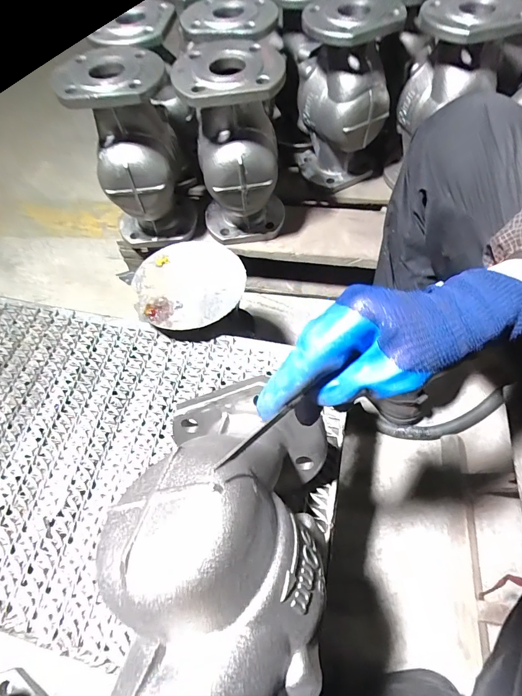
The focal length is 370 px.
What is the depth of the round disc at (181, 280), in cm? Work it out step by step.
Edges: (131, 285), (245, 285)
Physical size: about 17.0 cm
Size in pixels = 245 - 131 = 114 px
Depth = focal length * physical size / size in pixels = 370 * 17.0 / 114 = 55.2 cm
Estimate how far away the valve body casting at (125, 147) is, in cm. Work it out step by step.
Edges: (95, 49), (186, 239)
Physical size: about 36.0 cm
Size in pixels = sqrt((186 - 95)^2 + (239 - 49)^2) = 211 px
Depth = focal length * physical size / size in pixels = 370 * 36.0 / 211 = 63.1 cm
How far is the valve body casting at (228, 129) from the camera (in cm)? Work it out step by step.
Edges: (228, 39), (228, 244)
Physical size: about 35.0 cm
Size in pixels = 244 - 39 = 205 px
Depth = focal length * physical size / size in pixels = 370 * 35.0 / 205 = 63.2 cm
